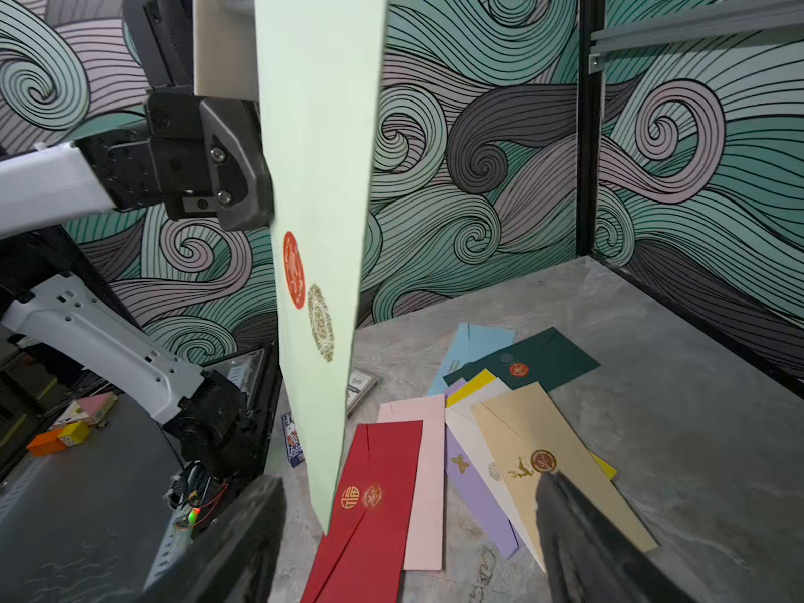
<question>If the two objects were actually the same size, which would look bigger in the image, the pale green envelope at (x=336, y=70) or the red envelope at (x=356, y=570)?</question>
<answer>The pale green envelope.</answer>
<question>If the camera faces along -z, as in OpenGL, which would have the smaller z coordinate, the red envelope at (x=356, y=570) or the pale green envelope at (x=336, y=70)?</question>
<answer>The red envelope.</answer>
